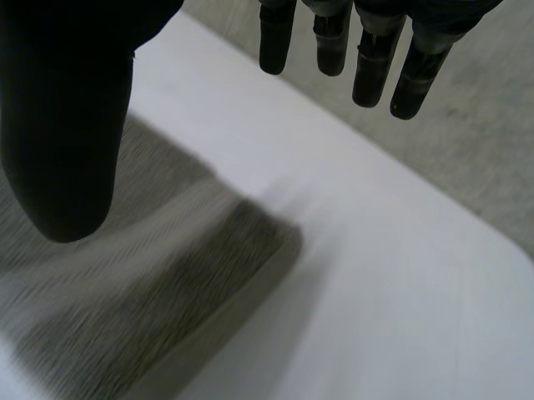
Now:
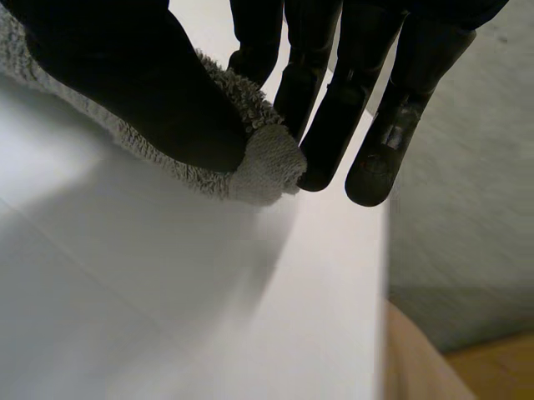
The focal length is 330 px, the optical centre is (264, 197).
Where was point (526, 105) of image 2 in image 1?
out of view
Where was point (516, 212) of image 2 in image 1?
out of view
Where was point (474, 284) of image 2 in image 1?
out of view
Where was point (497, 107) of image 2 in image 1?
out of view
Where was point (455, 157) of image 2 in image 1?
out of view
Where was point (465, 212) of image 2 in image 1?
out of view
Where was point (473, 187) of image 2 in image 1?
out of view
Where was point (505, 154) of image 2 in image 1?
out of view
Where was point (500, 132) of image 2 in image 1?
out of view
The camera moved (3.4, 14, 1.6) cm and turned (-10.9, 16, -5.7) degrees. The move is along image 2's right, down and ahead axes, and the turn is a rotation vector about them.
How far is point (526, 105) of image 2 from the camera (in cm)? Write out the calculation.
In image 1: out of view, so can't triangulate
Estimated depth ≈ 50.9 cm
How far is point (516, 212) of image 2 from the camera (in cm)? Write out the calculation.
In image 1: out of view, so can't triangulate
Estimated depth ≈ 59.4 cm
